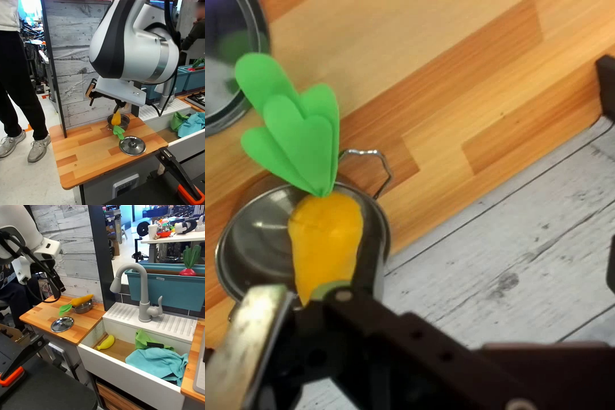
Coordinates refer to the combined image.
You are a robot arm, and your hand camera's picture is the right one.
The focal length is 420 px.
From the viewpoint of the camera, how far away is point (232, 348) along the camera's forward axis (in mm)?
94

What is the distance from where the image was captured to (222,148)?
9.14 inches

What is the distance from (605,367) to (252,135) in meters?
0.189

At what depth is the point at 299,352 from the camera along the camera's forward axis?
11.2 cm

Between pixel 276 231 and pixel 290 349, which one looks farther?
pixel 276 231

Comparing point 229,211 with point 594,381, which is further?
point 229,211

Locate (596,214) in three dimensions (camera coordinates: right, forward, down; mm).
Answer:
(120, 264, 6)

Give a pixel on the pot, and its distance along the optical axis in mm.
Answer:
(254,242), 267 mm

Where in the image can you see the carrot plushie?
(326,239)

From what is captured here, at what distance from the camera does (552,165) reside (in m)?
0.297

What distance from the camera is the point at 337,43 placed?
220 millimetres

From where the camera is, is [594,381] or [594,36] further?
[594,36]

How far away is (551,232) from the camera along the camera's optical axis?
0.272 metres

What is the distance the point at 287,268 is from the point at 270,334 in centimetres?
19.1

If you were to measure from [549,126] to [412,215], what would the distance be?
11.6 centimetres

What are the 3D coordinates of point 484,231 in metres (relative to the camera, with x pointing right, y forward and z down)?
(0.053, 0.298, 0.019)

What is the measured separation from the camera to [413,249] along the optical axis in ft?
1.033

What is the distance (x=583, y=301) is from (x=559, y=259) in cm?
3.2

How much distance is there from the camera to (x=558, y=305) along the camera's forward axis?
237 millimetres
